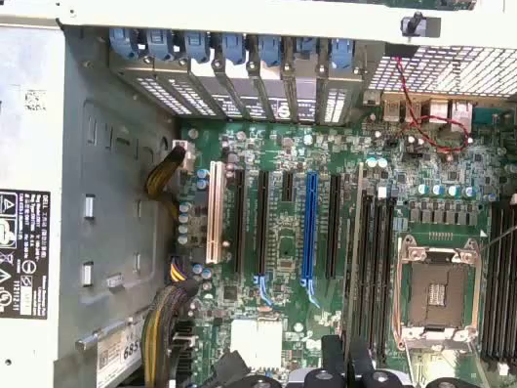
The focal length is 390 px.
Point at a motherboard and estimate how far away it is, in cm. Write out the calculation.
Location: (317, 232)
Endpoints: (176, 235), (488, 253)
Apparent size = sqrt((488 - 176)^2 + (253 - 235)^2) = 313 px
Actual size: about 27.2 cm
Distance from the camera = focal length * actual size / apparent size = 390 * 27.2 / 313 = 33.9 cm
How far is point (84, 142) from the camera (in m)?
0.205
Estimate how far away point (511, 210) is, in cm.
33.4
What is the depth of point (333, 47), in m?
0.210
